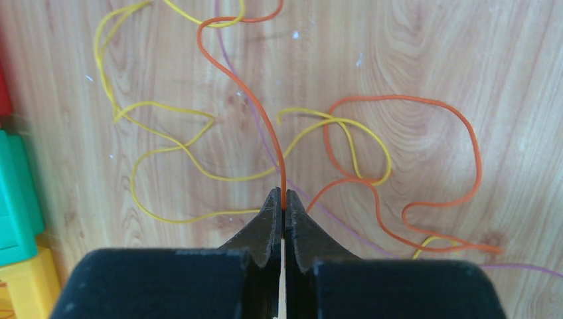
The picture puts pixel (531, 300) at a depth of sixteen centimetres.
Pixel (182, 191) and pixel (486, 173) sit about twenty centimetres from each other.
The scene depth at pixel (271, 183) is twenty centimetres.
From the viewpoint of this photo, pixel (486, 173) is fifteen centimetres away.
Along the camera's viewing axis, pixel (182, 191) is twenty-three centimetres out.
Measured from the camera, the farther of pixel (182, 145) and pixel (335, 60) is pixel (182, 145).
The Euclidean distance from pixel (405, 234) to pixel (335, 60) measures eleven centimetres.
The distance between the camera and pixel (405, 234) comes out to eighteen centimetres.
